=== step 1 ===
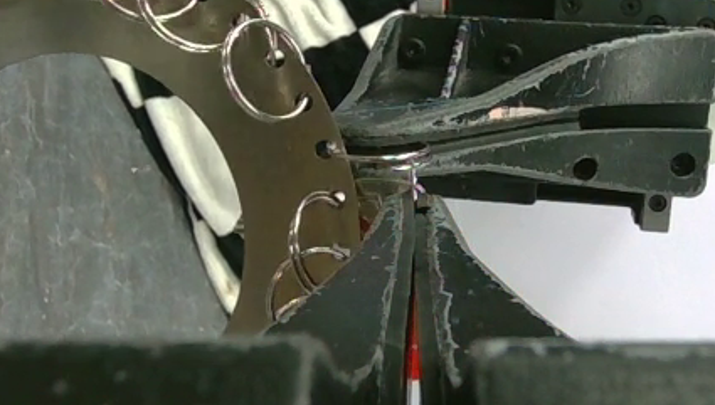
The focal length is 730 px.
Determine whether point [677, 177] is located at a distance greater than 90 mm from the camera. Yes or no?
yes
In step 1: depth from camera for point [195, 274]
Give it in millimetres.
roughly 802 mm
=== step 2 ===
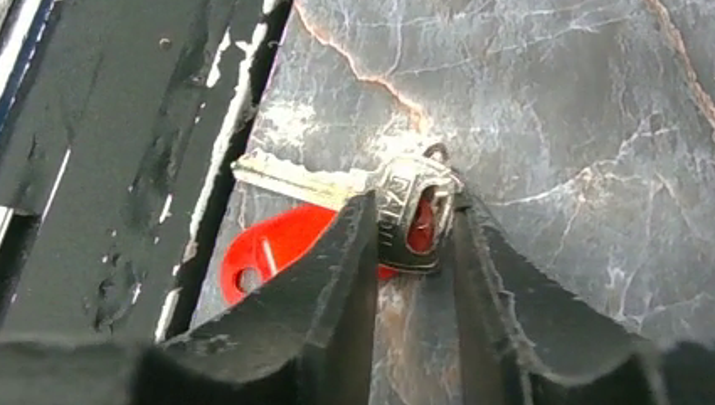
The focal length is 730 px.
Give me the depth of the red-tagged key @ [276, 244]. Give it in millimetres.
roughly 159 mm
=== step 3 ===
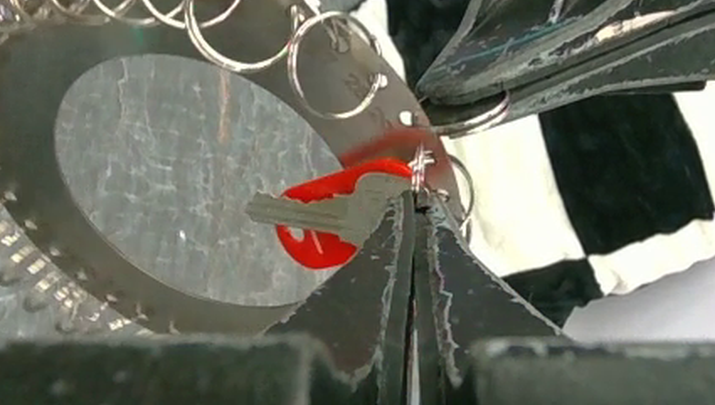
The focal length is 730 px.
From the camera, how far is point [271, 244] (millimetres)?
roughly 558 mm
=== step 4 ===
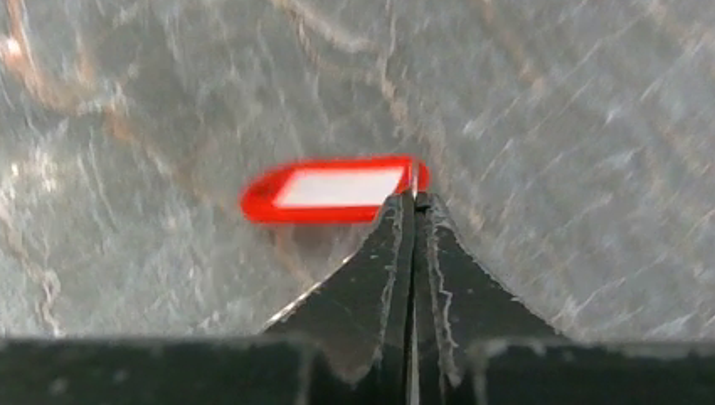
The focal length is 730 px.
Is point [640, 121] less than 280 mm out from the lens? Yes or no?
yes
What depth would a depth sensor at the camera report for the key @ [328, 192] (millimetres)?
roughly 182 mm
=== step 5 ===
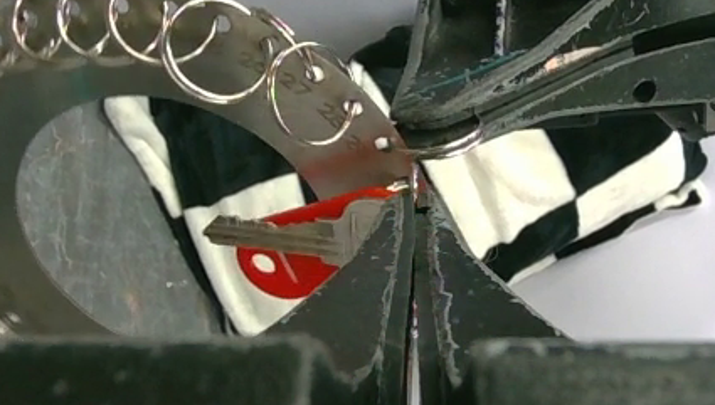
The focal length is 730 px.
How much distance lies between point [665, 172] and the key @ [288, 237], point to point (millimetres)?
roughly 755 mm
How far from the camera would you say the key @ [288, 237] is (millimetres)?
roughly 163 mm
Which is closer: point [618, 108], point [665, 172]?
point [618, 108]
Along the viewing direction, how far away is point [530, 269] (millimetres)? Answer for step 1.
roughly 912 mm
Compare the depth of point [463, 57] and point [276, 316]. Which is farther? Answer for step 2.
point [463, 57]
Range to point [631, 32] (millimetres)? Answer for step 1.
roughly 206 mm
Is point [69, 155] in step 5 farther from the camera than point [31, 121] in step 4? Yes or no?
yes
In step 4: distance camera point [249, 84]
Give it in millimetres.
roughly 191 mm
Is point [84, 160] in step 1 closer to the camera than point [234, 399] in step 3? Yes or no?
no
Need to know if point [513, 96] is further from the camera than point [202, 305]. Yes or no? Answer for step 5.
no
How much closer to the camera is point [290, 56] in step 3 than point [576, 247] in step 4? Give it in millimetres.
32 mm
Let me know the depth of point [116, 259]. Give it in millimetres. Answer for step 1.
roughly 691 mm
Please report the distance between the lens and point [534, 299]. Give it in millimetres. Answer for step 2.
roughly 91 mm
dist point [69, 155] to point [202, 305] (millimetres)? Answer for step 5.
roughly 202 mm
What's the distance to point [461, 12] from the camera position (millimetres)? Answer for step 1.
roughly 234 mm
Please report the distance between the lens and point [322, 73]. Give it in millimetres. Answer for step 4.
roughly 194 mm
